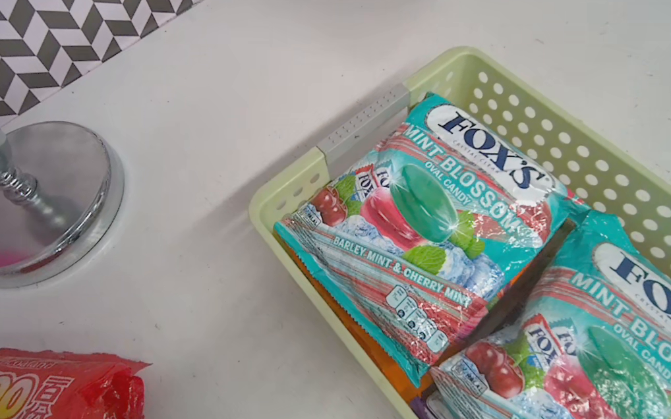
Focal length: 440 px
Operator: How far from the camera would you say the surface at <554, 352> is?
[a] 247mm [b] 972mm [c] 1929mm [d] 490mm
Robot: [a] 247mm
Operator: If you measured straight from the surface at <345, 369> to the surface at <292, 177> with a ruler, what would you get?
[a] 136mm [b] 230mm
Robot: [a] 136mm
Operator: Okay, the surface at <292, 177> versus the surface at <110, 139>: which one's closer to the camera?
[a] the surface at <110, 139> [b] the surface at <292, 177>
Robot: [b] the surface at <292, 177>
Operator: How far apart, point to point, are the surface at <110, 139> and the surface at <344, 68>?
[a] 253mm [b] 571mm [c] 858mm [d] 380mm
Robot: [a] 253mm
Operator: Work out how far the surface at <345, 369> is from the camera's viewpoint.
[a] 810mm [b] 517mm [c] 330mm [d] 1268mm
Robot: [c] 330mm
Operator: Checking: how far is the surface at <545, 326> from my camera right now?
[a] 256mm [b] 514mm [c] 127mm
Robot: [a] 256mm
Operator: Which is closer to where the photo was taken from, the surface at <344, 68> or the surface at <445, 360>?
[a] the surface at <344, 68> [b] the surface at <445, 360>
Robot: [b] the surface at <445, 360>
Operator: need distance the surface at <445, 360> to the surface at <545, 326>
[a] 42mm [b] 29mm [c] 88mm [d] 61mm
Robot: [d] 61mm
